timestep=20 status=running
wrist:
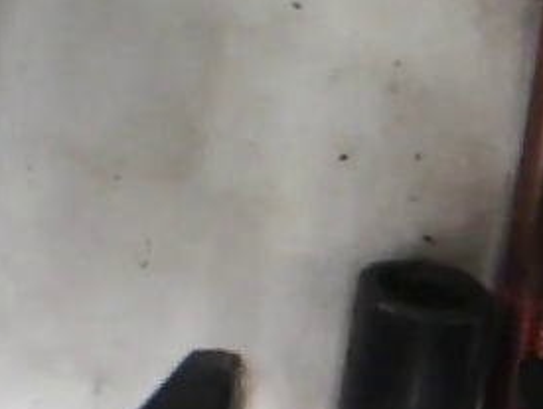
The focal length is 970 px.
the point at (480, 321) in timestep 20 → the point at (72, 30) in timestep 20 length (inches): 2.5
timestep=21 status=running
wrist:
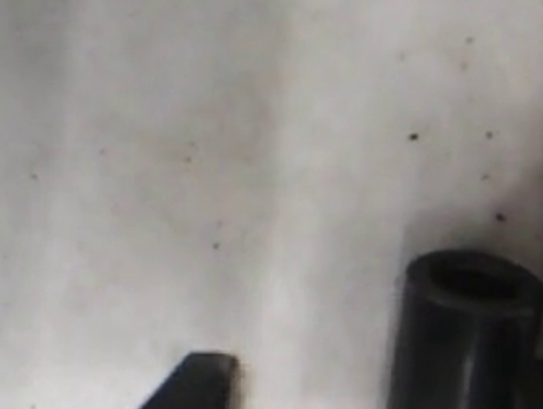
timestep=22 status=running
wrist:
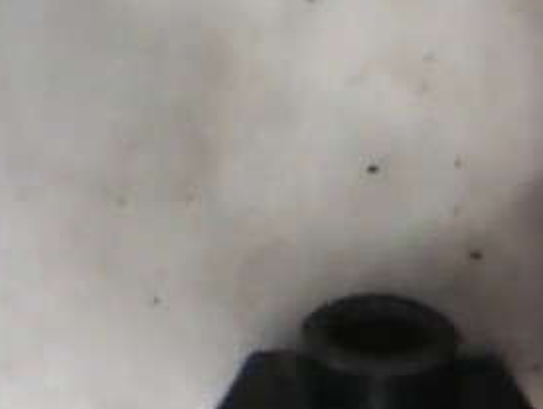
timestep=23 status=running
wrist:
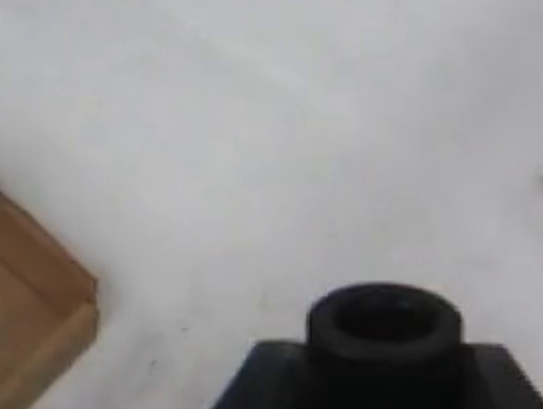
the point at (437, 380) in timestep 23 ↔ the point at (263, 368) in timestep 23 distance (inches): 0.8
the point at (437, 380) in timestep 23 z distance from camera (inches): 4.0
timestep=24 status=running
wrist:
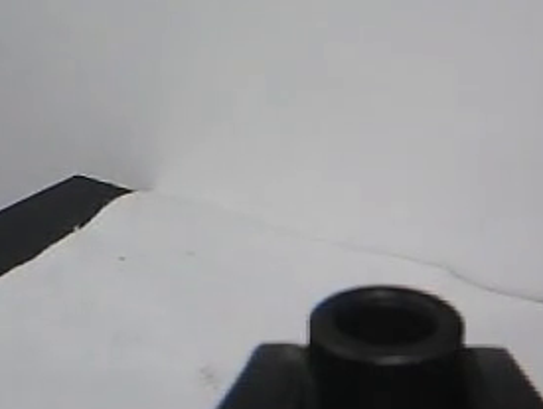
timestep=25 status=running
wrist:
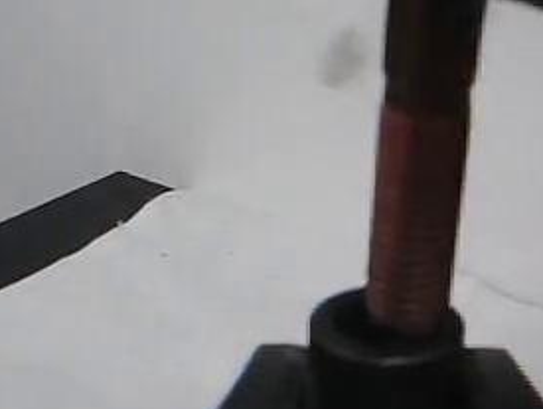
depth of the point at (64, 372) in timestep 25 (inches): 24.4
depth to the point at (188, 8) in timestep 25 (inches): 31.9
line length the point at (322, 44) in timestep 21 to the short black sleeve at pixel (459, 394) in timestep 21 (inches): 1.9
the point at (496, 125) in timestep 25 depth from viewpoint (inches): 28.3
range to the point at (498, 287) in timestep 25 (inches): 30.3
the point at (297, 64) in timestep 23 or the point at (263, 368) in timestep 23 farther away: point at (297, 64) in timestep 23
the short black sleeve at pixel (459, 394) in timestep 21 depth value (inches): 4.8
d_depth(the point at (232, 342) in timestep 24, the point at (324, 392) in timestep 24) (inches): 22.1
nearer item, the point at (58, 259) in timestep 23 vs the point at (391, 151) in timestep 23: point at (58, 259) in timestep 23
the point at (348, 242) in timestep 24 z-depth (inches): 31.5
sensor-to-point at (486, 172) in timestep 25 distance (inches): 29.1
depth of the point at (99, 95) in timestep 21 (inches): 5.3
